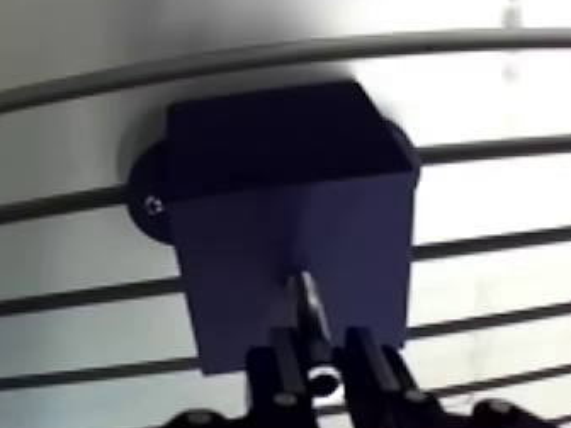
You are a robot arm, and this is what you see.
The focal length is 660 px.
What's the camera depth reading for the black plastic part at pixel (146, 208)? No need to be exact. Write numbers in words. twenty-six centimetres
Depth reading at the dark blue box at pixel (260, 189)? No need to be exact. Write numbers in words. nineteen centimetres
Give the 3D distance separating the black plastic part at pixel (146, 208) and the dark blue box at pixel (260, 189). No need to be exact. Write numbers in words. eight centimetres
